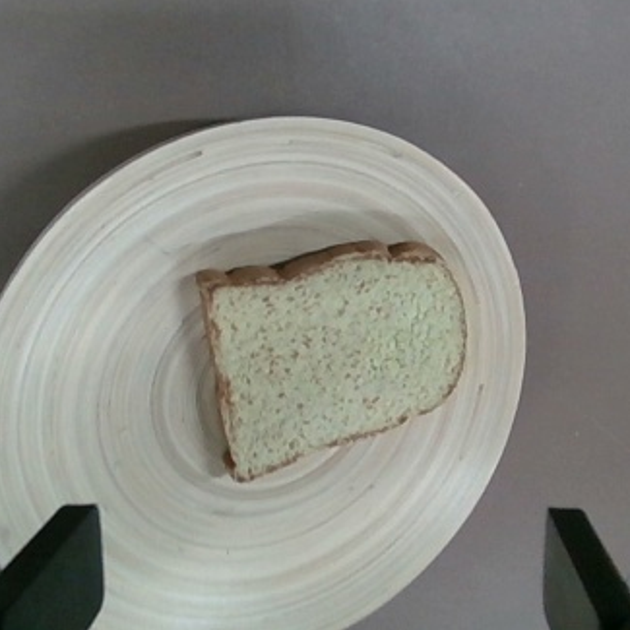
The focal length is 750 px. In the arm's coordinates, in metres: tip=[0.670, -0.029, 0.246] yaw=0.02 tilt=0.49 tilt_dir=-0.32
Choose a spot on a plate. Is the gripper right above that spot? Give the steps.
Plate: pixel (94, 377)
Going straight down, the gripper lands at: (139, 301)
Offset right in the picture ~ -0.025 m
Offset up in the picture ~ -0.034 m
Picture right, in the arm's axes = (cos(yaw), sin(yaw)) = (cos(0.02), sin(0.02)) = (1.000, 0.020)
Picture up, in the arm's axes = (-sin(yaw), cos(yaw)) = (-0.020, 1.000)
Move = offset right * picture right + offset up * picture up = -0.025 * (1.000, 0.020) + (-0.034) * (-0.020, 1.000) = (-0.024, -0.035) m
Goal = tip + move = (0.670, -0.029) + (-0.024, -0.035) = (0.646, -0.064) m
Length of the move = sqrt((-0.024)**2 + (-0.035)**2) = 0.042 m
Lined up (within 0.02 m)? 0.042 >= 0.02, so no
